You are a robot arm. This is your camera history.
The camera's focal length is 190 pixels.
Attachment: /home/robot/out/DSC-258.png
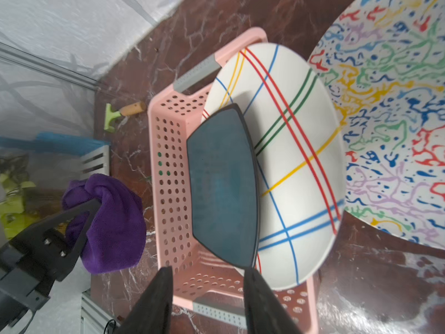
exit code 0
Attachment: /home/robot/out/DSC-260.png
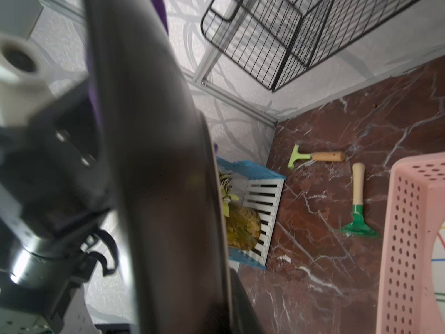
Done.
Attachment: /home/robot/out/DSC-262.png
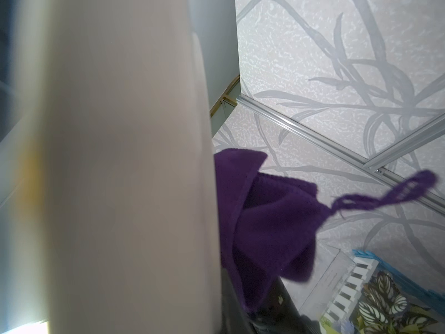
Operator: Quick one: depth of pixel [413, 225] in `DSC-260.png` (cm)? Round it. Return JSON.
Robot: {"estimate_cm": 32}
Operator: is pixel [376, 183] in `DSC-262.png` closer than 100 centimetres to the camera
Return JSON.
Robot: {"estimate": true}
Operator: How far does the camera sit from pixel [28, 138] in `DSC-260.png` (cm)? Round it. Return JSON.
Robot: {"estimate_cm": 10}
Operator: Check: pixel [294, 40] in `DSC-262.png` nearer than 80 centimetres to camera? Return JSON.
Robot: {"estimate": true}
